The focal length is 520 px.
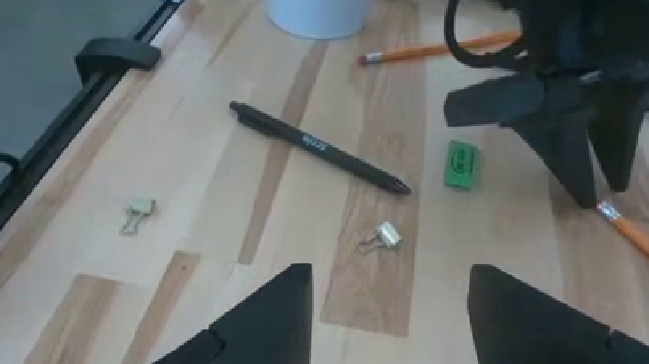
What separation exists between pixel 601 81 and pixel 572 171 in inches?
2.27

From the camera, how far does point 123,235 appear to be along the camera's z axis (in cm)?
30.0

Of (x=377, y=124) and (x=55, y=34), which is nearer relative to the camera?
(x=377, y=124)

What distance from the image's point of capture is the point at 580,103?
0.301m

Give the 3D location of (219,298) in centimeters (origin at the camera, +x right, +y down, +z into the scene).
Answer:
(-5.5, 6.1, 27.6)

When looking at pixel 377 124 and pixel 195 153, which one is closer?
pixel 195 153

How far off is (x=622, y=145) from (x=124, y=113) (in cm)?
34.0

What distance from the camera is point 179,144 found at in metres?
0.356

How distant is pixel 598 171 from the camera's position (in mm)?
367

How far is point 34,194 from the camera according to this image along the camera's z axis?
317 millimetres

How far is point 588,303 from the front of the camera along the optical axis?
0.289m

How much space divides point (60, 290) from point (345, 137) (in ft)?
0.661

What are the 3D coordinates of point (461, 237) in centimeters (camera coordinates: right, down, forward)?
(8.4, 3.4, 31.6)

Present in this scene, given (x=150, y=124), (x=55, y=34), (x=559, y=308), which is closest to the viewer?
(x=559, y=308)

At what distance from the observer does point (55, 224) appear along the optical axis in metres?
0.302

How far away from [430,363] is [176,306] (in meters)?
0.133

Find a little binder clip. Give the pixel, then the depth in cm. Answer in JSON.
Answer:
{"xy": [387, 237], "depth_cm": 30.8}

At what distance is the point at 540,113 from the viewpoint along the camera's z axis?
0.287 metres
